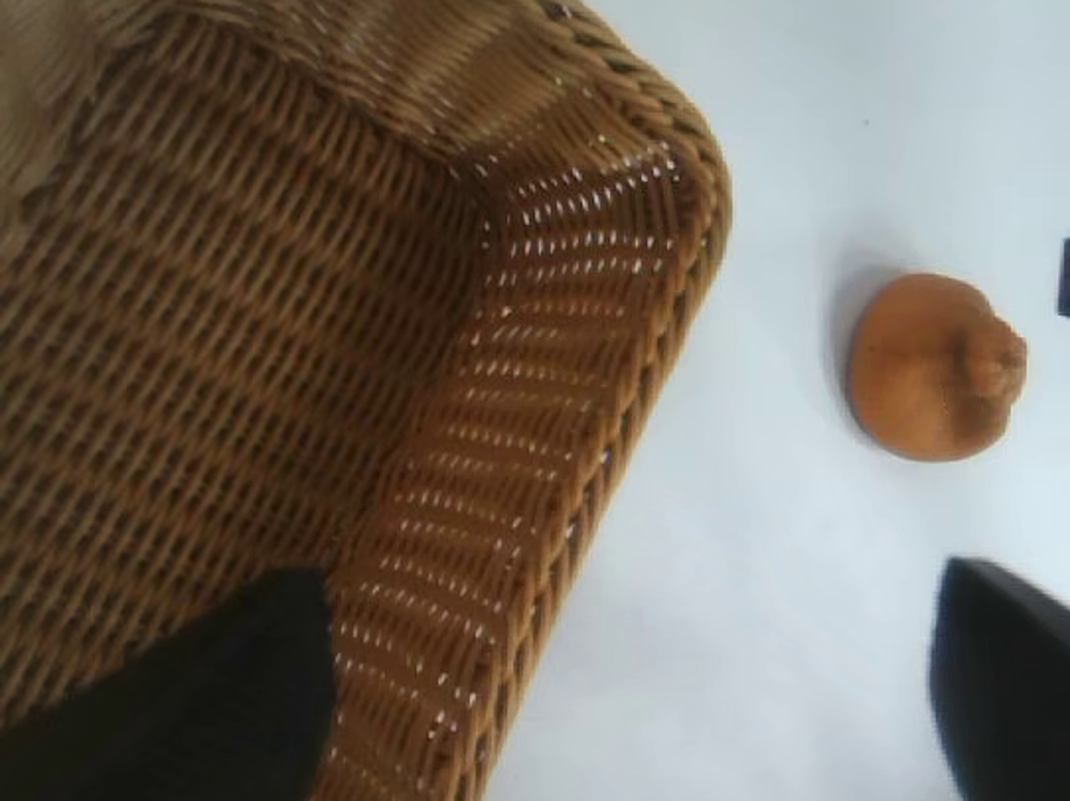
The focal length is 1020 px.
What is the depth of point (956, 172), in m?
0.505
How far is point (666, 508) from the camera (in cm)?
41.2
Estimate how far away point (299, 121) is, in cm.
31.0
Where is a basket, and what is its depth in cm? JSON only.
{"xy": [593, 369], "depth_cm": 29.9}
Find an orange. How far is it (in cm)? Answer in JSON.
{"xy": [932, 365], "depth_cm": 44.1}
